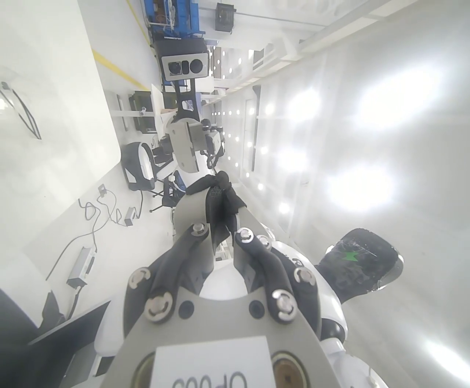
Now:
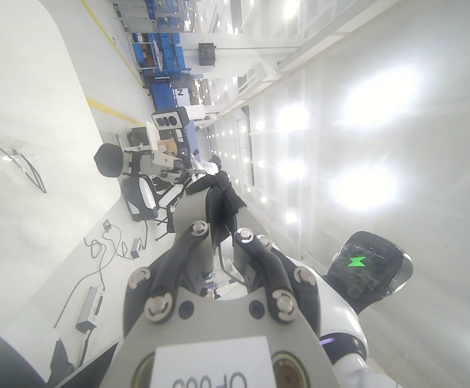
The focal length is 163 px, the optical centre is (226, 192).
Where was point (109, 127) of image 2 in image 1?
[111, 86]
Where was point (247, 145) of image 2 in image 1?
[252, 128]
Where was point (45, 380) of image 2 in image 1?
[37, 326]
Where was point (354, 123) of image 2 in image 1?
[366, 121]
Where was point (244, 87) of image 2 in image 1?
[260, 64]
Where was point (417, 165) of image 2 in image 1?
[418, 173]
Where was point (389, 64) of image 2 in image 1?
[417, 62]
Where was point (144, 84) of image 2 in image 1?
[151, 42]
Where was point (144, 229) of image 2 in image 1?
[140, 198]
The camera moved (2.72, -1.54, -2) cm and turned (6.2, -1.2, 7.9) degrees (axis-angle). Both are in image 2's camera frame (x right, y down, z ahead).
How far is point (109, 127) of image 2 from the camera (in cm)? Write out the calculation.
Match in image 1: (111, 86)
Lens distortion: small
With the camera's turn undone = (111, 86) rotated by (-6.2, 1.2, -7.9) degrees = (111, 126)
Parallax in x = 111 - 109 = 2 px, too small to triangulate
Depth by eye ≈ 238.0 cm
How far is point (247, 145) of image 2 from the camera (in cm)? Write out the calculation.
Match in image 1: (252, 128)
Lens distortion: small
With the camera's turn undone = (252, 128) rotated by (-6.2, 1.2, -7.9) degrees = (247, 144)
Parallax in y = 144 - 145 = -1 px, too small to triangulate
Depth by eye ≈ 688.3 cm
